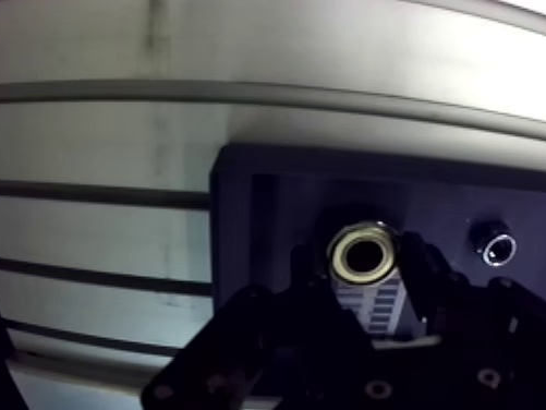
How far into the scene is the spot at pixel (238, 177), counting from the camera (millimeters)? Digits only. 150
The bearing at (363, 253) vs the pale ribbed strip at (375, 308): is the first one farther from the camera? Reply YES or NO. NO
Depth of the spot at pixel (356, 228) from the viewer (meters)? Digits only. 0.171
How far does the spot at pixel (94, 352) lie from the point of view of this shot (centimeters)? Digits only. 23.7
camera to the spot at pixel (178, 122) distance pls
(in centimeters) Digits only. 17.2
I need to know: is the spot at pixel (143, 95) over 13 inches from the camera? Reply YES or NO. NO
